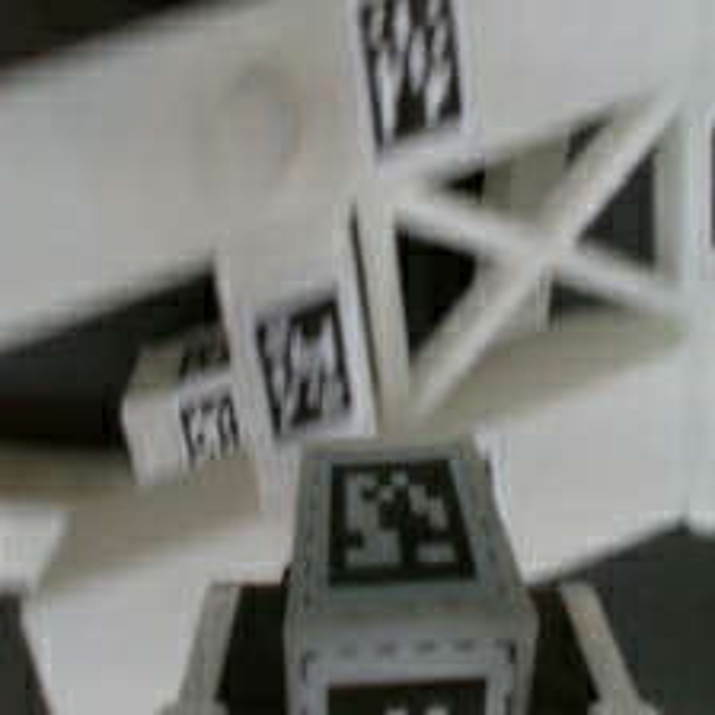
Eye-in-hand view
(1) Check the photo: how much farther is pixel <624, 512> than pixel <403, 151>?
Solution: 1.1 inches
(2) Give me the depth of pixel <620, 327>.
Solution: 6.2 inches
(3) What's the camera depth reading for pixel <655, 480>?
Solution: 6.0 inches
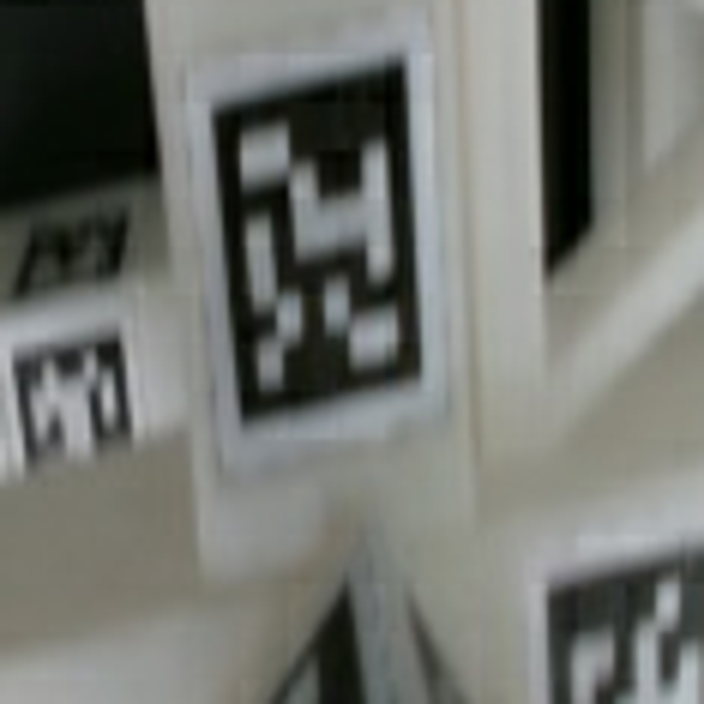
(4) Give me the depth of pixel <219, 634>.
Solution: 4.1 inches
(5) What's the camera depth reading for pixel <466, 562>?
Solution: 4.3 inches
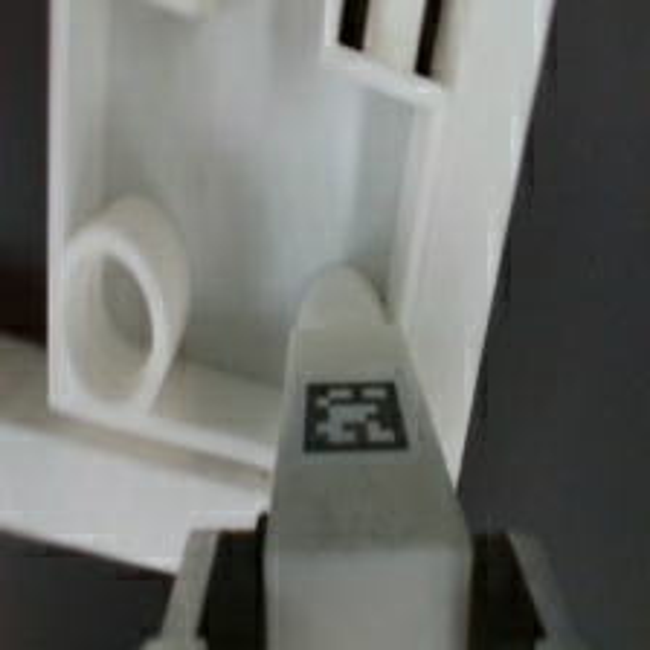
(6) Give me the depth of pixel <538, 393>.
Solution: 6.6 inches
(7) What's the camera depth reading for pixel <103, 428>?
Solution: 5.5 inches
